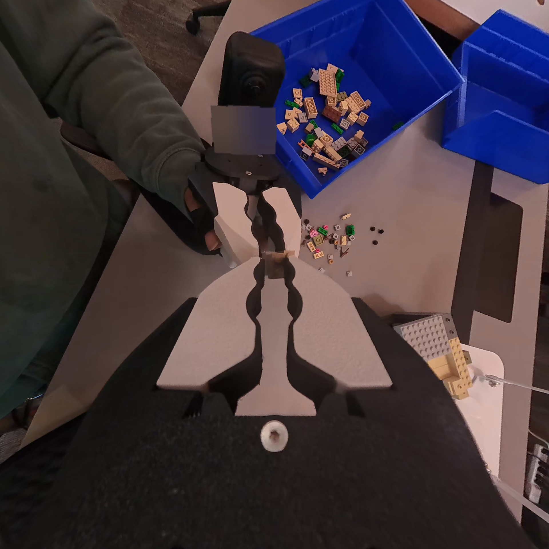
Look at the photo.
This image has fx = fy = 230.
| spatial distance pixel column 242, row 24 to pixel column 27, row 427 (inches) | 29.3 |
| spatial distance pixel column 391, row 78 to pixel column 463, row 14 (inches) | 7.9 |
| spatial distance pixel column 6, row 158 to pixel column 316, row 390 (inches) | 11.7 |
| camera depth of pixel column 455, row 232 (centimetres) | 44.5 |
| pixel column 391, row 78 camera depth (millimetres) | 425 |
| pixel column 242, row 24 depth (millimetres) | 414 |
